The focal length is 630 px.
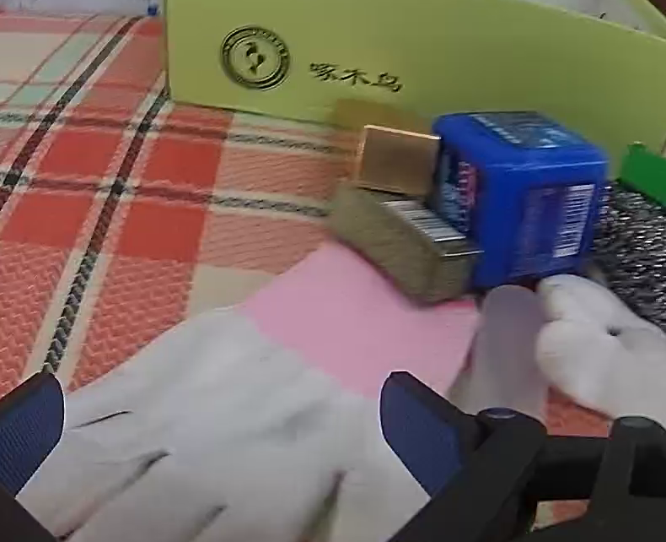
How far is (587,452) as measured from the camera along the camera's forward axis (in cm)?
9.1

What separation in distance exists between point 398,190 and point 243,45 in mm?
116

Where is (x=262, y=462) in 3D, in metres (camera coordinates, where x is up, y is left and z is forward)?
(-0.055, 0.019, 0.173)

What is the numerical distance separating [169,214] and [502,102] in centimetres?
17.4

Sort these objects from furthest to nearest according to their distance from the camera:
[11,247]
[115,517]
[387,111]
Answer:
1. [387,111]
2. [11,247]
3. [115,517]

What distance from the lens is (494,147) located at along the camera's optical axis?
0.219 m

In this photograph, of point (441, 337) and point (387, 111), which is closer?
point (441, 337)

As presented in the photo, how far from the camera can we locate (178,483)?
161mm

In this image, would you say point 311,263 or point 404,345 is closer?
point 404,345

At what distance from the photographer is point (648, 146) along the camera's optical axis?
0.312m

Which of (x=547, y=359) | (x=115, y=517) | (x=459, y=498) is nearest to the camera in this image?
(x=459, y=498)

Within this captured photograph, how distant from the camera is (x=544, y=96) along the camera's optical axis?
0.298 meters

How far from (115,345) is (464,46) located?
0.208m

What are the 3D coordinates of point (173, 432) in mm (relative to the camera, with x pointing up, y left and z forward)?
(-47, 45, 173)

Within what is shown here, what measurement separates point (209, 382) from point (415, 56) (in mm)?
187

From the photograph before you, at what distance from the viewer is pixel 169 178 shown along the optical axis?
0.887 ft

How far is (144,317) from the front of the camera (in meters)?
0.214

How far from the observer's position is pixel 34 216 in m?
0.240

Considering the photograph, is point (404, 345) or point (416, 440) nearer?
point (416, 440)

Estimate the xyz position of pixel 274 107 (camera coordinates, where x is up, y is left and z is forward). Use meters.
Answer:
(0.084, 0.029, 0.316)

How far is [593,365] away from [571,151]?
0.253 ft

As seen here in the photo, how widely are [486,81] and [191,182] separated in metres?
0.153

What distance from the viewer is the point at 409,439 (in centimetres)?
12.5
